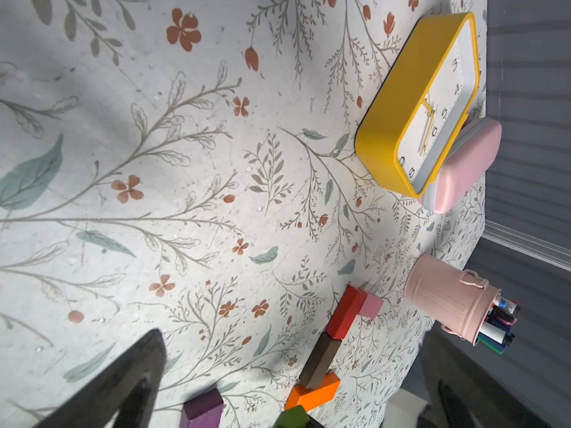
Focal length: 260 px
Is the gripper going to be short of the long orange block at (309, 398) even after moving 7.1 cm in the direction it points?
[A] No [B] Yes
B
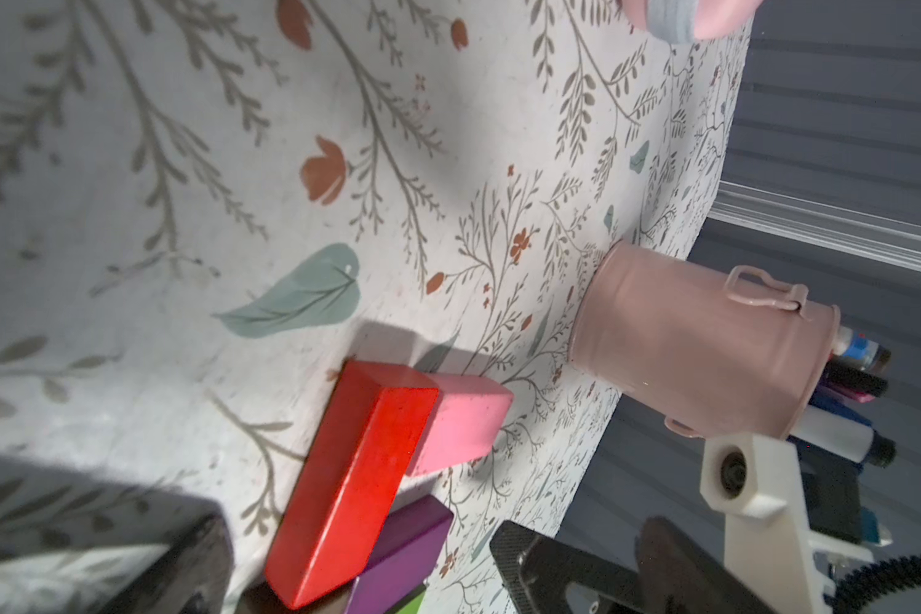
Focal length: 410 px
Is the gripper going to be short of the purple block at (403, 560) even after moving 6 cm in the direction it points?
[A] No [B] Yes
A
